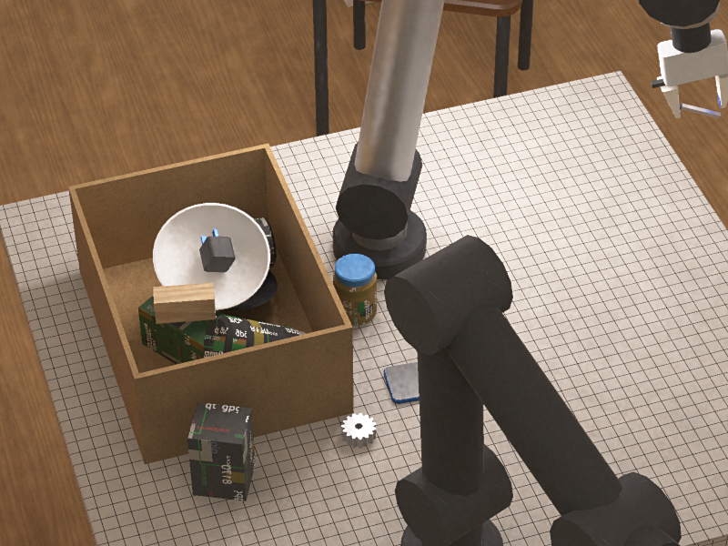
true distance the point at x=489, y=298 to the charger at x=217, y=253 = 0.66 meters
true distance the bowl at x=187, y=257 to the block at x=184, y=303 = 0.14 meters
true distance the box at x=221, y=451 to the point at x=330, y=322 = 0.27 meters
